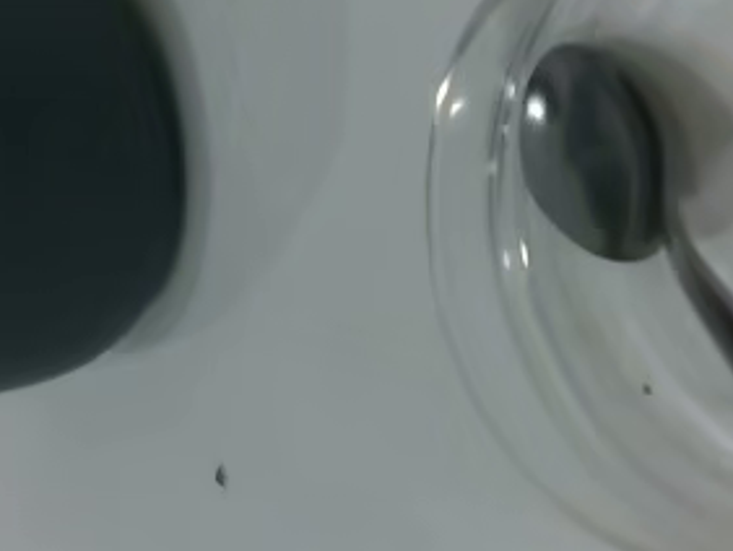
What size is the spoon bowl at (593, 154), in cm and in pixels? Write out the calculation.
True size: about 2.6 cm
Opposite edges: (583, 44), (595, 252)
Size in pixels = sqrt((595 - 583)^2 + (252 - 44)^2) = 208 px
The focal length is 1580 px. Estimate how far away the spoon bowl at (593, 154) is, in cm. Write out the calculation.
Distance from the camera = focal length * true size / size in pixels = 1580 * 2.6 / 208 = 19.8 cm
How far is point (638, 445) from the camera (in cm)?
21.3
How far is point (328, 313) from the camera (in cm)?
26.6
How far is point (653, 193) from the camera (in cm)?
19.3
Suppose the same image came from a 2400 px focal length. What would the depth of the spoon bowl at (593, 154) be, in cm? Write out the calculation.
Distance from the camera = focal length * true size / size in pixels = 2400 * 2.6 / 208 = 30.0 cm
